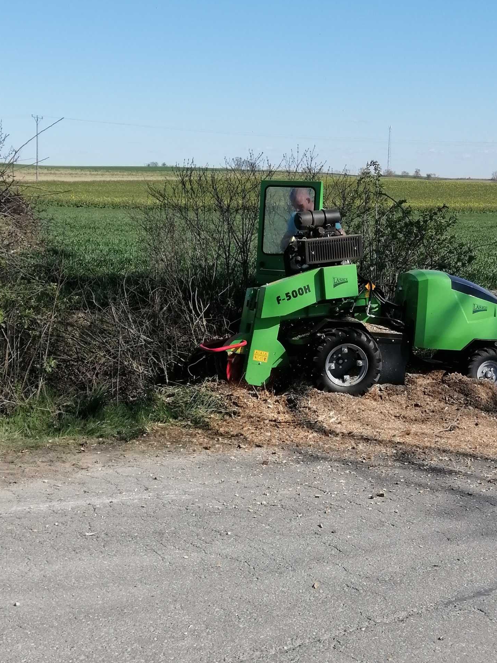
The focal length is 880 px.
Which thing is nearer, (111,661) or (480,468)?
(111,661)

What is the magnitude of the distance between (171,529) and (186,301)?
627 centimetres

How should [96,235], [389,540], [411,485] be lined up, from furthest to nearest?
1. [96,235]
2. [411,485]
3. [389,540]

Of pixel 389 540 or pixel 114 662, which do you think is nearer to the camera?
pixel 114 662

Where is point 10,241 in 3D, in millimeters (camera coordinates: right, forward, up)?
(-2724, 10109, 1028)

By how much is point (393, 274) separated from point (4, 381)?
6847 mm

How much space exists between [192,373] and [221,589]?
5.33 meters

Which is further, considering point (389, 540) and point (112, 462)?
point (112, 462)

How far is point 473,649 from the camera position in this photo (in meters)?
4.38

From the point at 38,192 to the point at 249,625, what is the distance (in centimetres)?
852

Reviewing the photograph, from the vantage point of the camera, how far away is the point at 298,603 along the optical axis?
4777 mm

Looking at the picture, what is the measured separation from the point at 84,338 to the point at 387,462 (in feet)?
13.4

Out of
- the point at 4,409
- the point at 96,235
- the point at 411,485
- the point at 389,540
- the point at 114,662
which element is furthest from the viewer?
the point at 96,235

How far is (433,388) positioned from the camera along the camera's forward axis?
10251 mm

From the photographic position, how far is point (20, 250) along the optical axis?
33.4ft

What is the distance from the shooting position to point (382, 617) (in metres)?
4.66

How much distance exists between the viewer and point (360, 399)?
376 inches

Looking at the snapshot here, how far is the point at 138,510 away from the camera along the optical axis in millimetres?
6142

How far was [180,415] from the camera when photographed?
887 cm

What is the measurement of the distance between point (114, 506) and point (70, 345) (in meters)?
4.00

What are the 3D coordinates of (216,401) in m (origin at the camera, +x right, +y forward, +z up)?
(-0.33, 9.04, -0.73)

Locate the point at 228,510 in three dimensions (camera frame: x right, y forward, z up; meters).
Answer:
(-0.14, 6.25, -1.28)

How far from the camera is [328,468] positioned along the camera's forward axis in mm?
7394
